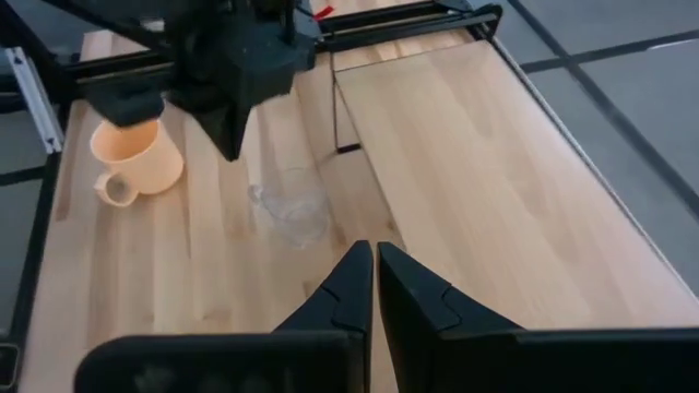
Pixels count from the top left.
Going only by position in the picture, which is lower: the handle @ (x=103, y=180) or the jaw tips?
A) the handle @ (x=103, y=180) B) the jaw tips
B
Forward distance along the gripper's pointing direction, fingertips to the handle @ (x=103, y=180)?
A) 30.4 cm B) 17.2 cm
A
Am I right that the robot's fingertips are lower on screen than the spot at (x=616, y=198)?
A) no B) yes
B
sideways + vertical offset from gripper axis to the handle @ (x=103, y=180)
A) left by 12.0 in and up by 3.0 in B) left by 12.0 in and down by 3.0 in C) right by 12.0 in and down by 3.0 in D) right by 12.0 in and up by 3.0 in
B
